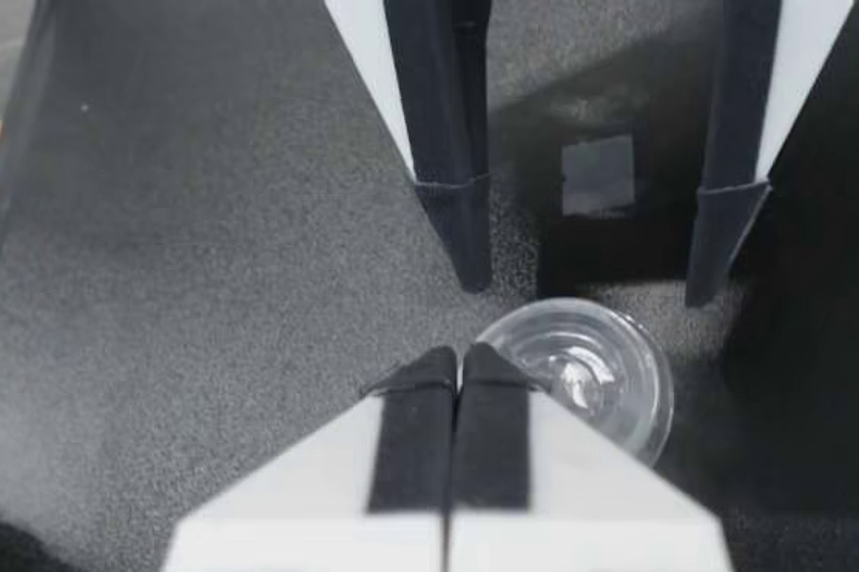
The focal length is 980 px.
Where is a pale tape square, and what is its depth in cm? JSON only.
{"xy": [594, 173], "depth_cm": 25.5}
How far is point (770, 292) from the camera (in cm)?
22.4
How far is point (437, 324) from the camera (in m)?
0.253
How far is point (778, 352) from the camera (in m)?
0.218
